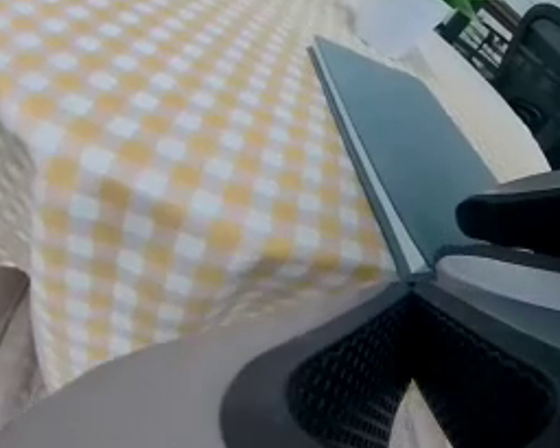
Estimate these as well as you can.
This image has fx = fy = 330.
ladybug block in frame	no
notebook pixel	(x=401, y=136)
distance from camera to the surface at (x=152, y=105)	15 cm
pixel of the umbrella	not in this picture
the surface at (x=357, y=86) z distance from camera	24 cm
